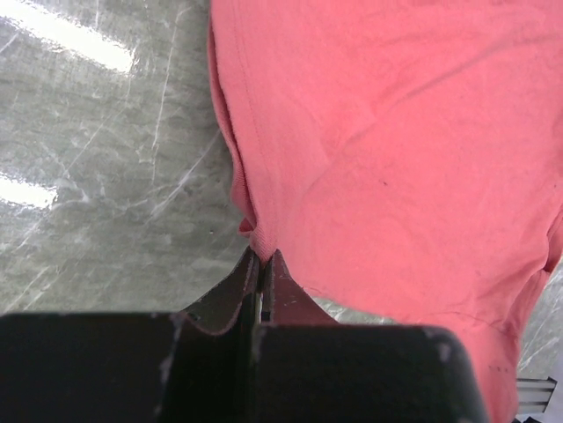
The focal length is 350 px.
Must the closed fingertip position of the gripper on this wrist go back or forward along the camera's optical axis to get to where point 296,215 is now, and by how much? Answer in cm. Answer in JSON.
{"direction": "forward", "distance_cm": 14.7}

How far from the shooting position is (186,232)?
27.3 cm

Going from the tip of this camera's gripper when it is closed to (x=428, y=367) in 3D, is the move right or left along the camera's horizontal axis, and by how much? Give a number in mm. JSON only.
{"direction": "right", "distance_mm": 19}

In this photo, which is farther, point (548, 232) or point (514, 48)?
point (548, 232)

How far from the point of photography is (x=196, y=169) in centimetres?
26.4

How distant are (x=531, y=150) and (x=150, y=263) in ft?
1.602

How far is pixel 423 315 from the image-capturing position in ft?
1.404

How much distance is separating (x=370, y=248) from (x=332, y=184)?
90 millimetres

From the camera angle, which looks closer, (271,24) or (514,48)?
(271,24)

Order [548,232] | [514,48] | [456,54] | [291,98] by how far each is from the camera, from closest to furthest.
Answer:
[291,98] < [456,54] < [514,48] < [548,232]

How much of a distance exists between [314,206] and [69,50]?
21.1cm

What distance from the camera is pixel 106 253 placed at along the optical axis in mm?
250

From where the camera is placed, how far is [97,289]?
0.831 feet

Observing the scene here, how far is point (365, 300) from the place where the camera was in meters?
0.373

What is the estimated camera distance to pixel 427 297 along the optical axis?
16.64 inches

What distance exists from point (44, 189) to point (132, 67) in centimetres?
9.9

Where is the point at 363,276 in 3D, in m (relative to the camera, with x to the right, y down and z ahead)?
(0.088, 0.066, 0.363)

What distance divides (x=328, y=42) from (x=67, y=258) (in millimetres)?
259

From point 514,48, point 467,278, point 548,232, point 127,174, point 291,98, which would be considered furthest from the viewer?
point 548,232

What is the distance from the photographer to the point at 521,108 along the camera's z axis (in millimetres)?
420

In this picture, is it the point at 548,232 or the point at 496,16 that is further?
the point at 548,232

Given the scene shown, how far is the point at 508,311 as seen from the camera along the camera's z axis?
0.503 metres

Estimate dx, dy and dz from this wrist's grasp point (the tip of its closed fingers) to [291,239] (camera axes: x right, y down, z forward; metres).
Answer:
(0.016, 0.004, 0.150)

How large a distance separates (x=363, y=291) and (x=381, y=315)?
48mm

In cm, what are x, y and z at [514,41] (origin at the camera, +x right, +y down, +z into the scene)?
(26.4, -19.4, 38.5)

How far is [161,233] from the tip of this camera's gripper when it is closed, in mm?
143

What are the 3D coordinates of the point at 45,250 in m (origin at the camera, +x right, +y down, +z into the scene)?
(-0.160, 0.025, 0.232)
